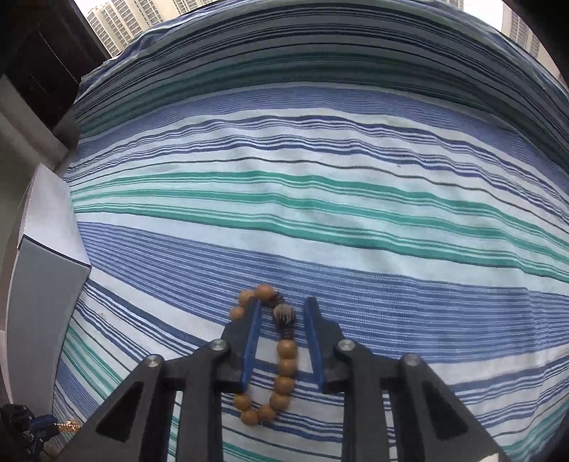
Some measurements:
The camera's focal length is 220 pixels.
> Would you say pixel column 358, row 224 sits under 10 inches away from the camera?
Yes.
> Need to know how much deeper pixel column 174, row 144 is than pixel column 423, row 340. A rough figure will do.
About 4 inches.
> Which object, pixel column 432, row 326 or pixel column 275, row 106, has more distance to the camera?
Pixel column 275, row 106.
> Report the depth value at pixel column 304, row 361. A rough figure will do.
About 4 inches.
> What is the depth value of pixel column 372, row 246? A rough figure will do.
About 5 inches.
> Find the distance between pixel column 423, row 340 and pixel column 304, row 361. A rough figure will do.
About 3 inches.
